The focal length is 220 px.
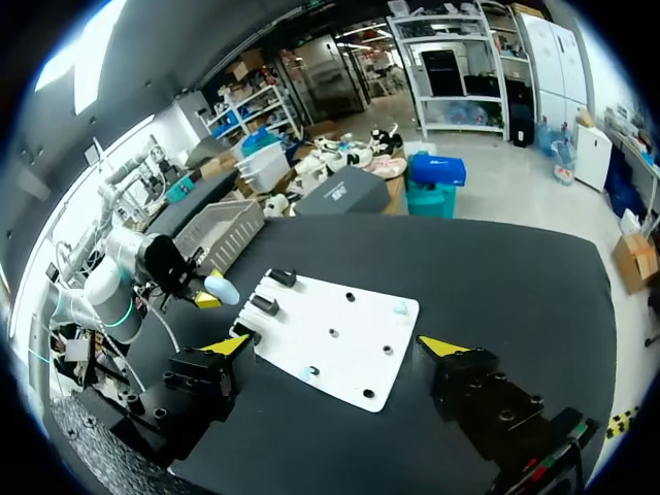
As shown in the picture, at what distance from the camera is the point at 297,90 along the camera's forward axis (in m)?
2.605

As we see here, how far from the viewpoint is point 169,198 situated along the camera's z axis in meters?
1.764

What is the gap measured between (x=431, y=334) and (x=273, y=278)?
28.0 cm

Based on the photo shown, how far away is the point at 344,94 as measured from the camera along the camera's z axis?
3928mm

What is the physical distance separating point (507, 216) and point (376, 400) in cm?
164.2

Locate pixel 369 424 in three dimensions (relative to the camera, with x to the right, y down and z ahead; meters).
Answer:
(0.042, 0.196, 0.201)

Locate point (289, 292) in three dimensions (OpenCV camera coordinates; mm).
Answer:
(-80, 59, 375)

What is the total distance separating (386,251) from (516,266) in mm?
228

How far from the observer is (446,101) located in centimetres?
202.3

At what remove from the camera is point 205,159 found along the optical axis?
3098 millimetres

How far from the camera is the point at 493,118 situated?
5.835ft

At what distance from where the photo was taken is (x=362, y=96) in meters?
4.161

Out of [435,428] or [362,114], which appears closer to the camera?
[435,428]

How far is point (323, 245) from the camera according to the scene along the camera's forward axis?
0.439m

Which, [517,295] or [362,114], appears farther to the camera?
[362,114]

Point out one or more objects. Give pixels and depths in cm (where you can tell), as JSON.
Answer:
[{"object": "white board", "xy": [356, 308], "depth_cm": 30.7}, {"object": "white slatted basket", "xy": [223, 228]}]

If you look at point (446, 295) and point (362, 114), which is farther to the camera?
point (362, 114)

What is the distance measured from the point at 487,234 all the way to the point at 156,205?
3.792 metres
